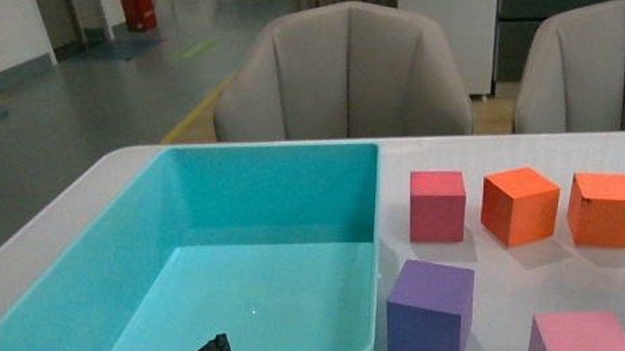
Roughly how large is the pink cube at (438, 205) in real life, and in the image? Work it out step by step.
Real size: about 7.8 cm
Opposite edges: (438, 171), (438, 242)
Size in pixels = 242 - 171 = 71 px
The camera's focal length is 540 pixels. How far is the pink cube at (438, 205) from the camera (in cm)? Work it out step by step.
Depth = focal length * real size / size in pixels = 540 * 7.8 / 71 = 59.3 cm
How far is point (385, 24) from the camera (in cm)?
101.9
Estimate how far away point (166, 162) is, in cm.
56.8
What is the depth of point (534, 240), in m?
0.58
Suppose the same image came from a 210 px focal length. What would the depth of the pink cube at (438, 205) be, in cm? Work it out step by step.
Depth = focal length * real size / size in pixels = 210 * 7.8 / 71 = 23.1 cm
